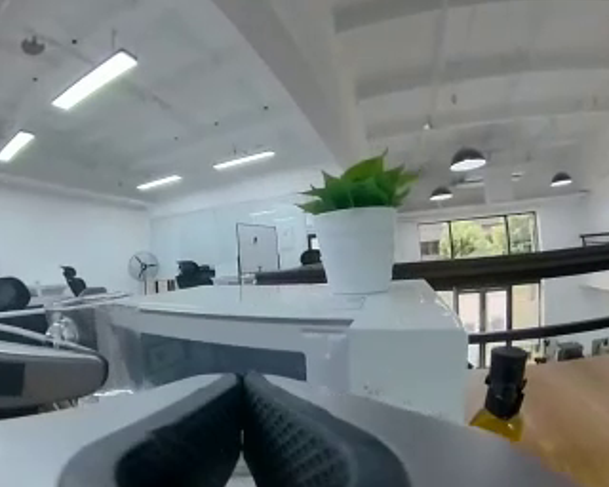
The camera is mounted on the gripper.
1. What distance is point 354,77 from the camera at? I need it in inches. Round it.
172
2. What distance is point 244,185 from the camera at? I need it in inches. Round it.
257
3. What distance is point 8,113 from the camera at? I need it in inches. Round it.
115
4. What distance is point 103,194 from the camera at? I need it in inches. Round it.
216
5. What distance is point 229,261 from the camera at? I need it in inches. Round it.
251
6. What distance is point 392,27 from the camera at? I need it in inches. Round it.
129
